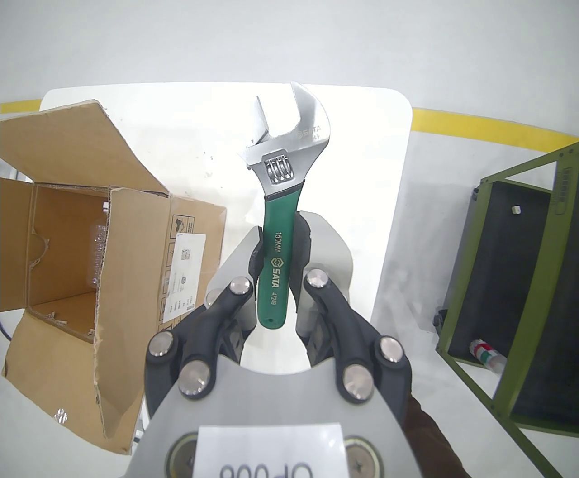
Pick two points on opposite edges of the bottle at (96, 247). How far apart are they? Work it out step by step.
Actual size ≈ 15.7 cm
Edge pixels: (93, 288), (99, 218)
Apparent size = sqrt((99 - 93)^2 + (288 - 218)^2) = 70 px
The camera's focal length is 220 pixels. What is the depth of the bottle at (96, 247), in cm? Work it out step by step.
Depth = focal length * actual size / apparent size = 220 * 15.7 / 70 = 49.3 cm
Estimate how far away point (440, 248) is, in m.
0.859
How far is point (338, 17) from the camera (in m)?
0.968
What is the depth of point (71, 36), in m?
1.408
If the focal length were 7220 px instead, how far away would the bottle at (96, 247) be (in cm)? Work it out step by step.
Depth = focal length * actual size / apparent size = 7220 * 15.7 / 70 = 1619.3 cm
